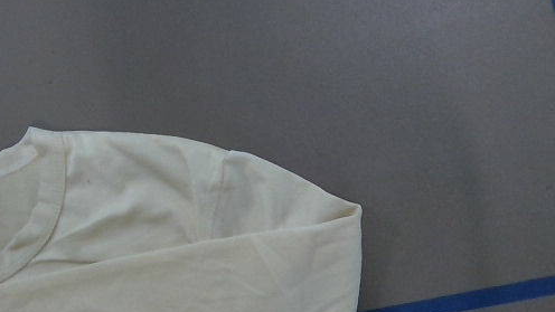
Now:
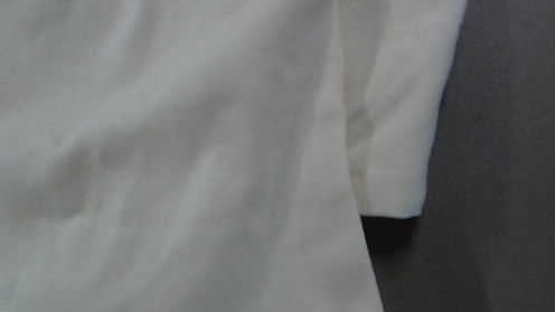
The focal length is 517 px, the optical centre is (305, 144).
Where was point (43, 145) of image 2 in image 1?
out of view
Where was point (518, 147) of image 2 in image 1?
out of view
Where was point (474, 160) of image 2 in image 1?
out of view
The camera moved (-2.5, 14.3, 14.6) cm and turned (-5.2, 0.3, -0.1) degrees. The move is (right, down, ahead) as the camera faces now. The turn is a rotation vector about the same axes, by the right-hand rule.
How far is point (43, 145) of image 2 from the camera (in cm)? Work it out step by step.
Match in image 1: out of view, so can't triangulate
Depth: about 16.8 cm
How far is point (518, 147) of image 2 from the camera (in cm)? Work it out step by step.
Match in image 1: out of view, so can't triangulate
Depth: about 15.1 cm
